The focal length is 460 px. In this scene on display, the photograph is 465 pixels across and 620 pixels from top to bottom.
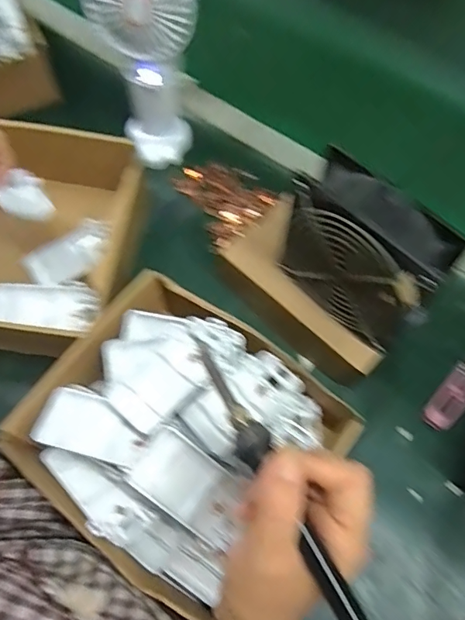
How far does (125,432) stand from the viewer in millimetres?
339

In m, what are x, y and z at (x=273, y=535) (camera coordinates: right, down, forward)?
(0.020, 0.112, 0.221)

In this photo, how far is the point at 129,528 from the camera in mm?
329

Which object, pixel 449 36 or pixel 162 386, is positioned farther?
pixel 449 36

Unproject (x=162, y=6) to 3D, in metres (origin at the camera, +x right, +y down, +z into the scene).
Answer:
(-0.059, -0.252, 0.404)

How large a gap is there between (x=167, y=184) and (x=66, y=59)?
219 mm

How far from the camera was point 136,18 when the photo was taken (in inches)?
16.21

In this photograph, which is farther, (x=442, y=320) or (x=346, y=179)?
(x=442, y=320)

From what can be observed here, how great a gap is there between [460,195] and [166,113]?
0.374 metres

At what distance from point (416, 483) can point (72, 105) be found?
1.933 feet

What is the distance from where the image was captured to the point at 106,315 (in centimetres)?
36.9

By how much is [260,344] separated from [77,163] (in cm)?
27.2

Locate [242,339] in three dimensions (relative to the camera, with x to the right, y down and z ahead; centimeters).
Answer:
(0.8, 2.5, 38.2)

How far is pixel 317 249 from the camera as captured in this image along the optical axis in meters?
0.349

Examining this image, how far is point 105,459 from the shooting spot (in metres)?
0.317

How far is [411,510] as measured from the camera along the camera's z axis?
39.3 cm

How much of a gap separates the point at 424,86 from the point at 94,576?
67.2 cm

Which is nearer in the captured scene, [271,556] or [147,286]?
[271,556]

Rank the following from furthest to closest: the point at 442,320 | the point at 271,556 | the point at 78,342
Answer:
1. the point at 442,320
2. the point at 78,342
3. the point at 271,556

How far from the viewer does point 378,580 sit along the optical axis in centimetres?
36.2

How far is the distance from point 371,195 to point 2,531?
43.9cm

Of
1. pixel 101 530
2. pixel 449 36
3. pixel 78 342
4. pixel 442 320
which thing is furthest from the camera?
pixel 449 36

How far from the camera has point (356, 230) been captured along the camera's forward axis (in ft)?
1.012
